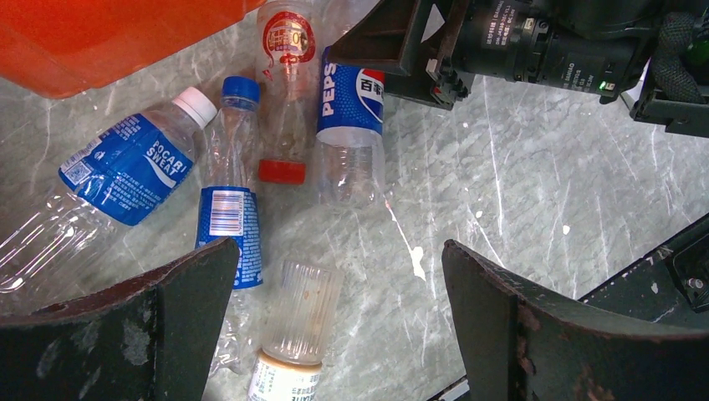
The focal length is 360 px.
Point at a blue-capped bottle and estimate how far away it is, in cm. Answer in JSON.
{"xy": [227, 200], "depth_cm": 26.5}
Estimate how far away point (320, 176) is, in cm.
29.5
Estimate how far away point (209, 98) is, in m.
0.33
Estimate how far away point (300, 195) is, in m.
0.34
